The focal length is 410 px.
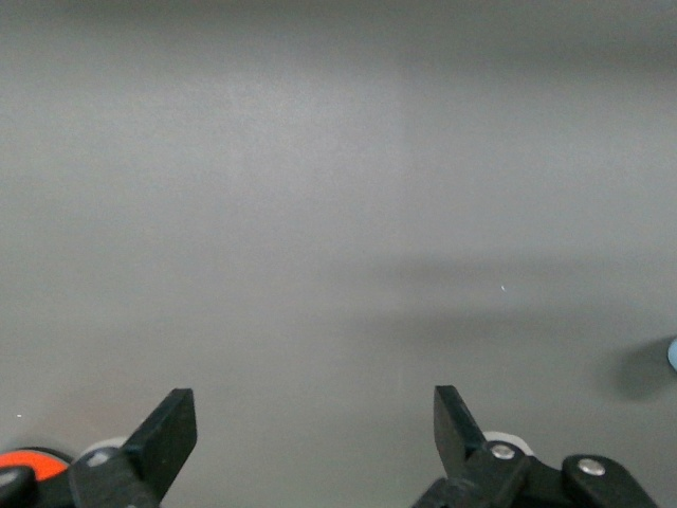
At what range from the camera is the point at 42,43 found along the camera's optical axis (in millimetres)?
508

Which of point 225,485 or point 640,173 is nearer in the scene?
point 640,173

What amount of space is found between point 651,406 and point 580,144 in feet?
1.244

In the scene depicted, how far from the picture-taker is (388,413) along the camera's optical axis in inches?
23.03

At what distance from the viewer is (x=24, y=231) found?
21.84 inches

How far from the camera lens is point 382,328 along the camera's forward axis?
1.839 feet

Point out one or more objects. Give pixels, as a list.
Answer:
- cup (673,354)

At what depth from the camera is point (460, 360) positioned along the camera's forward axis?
565 mm

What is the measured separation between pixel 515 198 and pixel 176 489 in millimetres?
651

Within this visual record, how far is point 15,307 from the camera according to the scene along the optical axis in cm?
57.7

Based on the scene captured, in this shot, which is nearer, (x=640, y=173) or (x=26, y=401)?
(x=640, y=173)

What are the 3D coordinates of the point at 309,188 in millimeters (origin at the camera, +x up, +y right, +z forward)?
(90, -42, 529)

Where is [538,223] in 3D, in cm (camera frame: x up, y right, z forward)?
(4.5, 25.4, 52.6)

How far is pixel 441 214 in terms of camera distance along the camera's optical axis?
0.529m

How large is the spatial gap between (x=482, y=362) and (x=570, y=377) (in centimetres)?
12.4

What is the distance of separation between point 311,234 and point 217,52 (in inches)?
9.95

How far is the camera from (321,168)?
0.524 m
